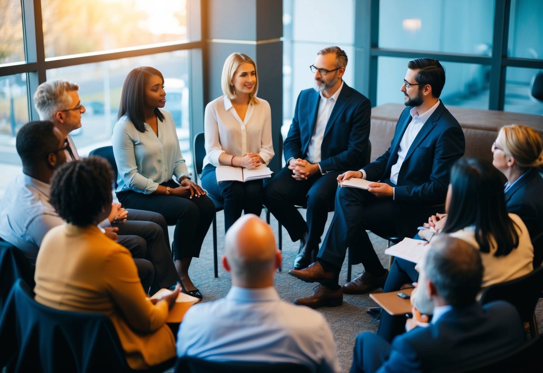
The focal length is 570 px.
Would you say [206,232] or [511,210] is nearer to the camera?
[511,210]

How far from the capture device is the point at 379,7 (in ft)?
20.2

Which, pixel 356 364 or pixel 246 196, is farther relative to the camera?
pixel 246 196

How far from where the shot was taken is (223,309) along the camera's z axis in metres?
1.70

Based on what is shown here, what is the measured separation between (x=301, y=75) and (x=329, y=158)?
2937 mm

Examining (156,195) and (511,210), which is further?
(156,195)

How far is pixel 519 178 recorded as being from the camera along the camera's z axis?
9.11 ft

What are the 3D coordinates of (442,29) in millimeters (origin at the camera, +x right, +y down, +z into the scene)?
(1748, -1608, 5844)

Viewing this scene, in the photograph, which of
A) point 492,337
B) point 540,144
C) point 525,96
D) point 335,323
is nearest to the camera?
point 492,337

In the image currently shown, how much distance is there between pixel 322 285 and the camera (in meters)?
3.52

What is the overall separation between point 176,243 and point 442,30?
3.77 m

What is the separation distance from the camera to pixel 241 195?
3.84m

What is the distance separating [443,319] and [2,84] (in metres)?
3.34

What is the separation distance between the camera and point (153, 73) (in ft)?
11.7

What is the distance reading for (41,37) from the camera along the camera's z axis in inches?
156

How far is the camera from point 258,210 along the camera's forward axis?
13.0 ft

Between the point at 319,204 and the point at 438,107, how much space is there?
0.97 meters

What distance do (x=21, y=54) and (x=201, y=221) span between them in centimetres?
171

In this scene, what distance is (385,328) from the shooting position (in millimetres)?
2732

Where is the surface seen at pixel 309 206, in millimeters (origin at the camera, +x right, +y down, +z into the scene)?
(254, 135, 3768)

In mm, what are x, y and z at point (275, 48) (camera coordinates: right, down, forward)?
(43, -1323, 5480)

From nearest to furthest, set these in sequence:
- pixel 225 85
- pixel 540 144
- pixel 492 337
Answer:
pixel 492 337 → pixel 540 144 → pixel 225 85

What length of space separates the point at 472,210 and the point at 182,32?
3967 millimetres
